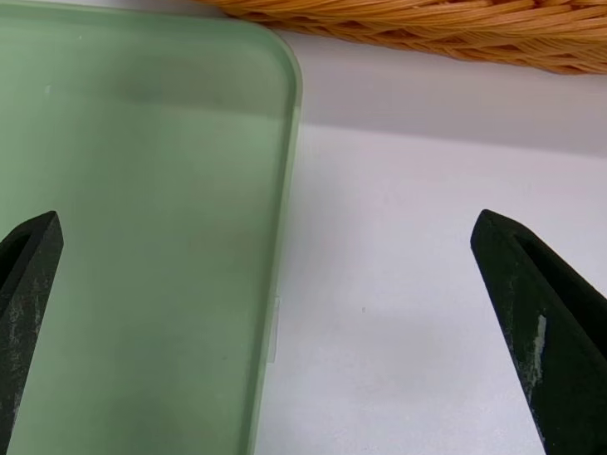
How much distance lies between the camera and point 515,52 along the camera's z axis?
26.3cm

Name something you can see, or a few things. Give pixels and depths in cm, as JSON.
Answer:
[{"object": "tray", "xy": [98, 156], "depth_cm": 25.5}]

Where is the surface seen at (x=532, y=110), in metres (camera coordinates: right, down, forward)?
(0.107, -0.055, 0.277)

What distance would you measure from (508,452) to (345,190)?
136 millimetres

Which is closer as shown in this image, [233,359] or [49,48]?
[233,359]

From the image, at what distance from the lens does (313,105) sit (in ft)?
0.89

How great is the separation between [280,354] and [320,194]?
78 millimetres

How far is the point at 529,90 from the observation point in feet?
0.92

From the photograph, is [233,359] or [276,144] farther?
[276,144]

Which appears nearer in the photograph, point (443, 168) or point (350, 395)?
point (350, 395)

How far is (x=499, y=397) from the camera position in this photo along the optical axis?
9.83 inches

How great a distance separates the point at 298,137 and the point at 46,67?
0.13 meters

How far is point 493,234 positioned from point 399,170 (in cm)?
15.8

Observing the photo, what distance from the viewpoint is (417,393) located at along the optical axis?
0.25m

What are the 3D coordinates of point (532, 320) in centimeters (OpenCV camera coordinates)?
(3.8, 1.6, 9.7)

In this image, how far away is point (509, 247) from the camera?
4.17 inches

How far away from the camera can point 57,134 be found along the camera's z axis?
10.08 inches

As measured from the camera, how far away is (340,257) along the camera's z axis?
25.7 cm
